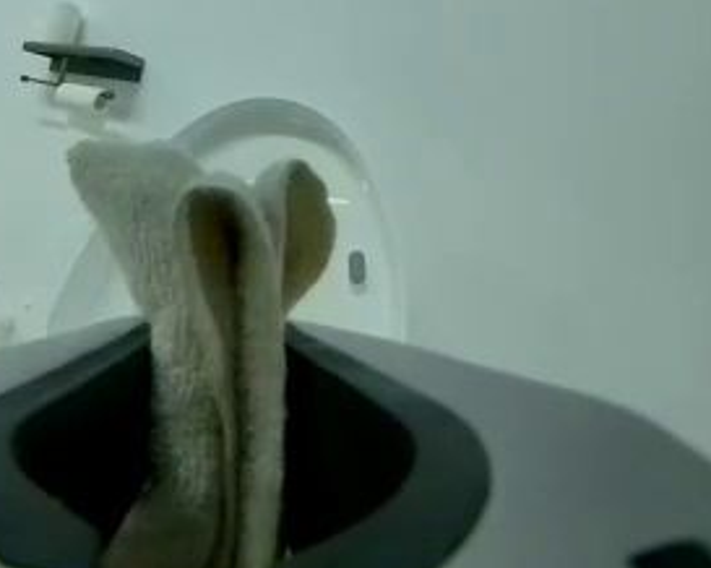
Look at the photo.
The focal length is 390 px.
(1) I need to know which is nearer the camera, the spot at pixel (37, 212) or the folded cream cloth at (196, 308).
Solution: the folded cream cloth at (196, 308)
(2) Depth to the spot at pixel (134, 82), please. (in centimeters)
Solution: Depth: 59.4 cm.
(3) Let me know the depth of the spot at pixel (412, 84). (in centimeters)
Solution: Around 55.7 cm.
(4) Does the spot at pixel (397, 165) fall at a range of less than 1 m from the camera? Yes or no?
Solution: Yes.
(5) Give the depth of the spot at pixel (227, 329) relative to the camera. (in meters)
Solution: Looks like 0.092 m.
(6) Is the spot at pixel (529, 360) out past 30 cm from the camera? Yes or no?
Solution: Yes.
